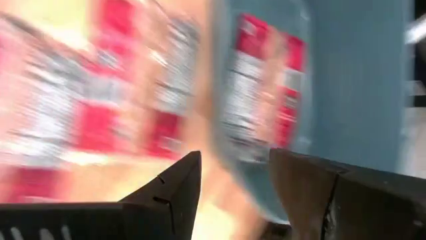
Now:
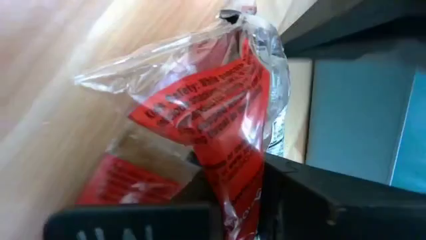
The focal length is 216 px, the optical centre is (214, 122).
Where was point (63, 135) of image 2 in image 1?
out of view
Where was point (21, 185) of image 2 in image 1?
out of view
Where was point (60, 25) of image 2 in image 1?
out of view
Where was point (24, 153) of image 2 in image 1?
out of view
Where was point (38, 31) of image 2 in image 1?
out of view
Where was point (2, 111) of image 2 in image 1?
out of view
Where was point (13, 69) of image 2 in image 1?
out of view
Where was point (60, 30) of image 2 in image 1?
out of view
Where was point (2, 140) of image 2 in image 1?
out of view
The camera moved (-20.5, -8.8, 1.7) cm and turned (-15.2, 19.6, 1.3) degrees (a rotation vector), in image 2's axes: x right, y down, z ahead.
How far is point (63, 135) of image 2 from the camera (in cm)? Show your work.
In image 1: out of view, so can't triangulate
Depth by eye ≈ 8.3 cm
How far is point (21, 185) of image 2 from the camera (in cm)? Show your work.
In image 1: out of view, so can't triangulate
Depth by eye ≈ 7.8 cm
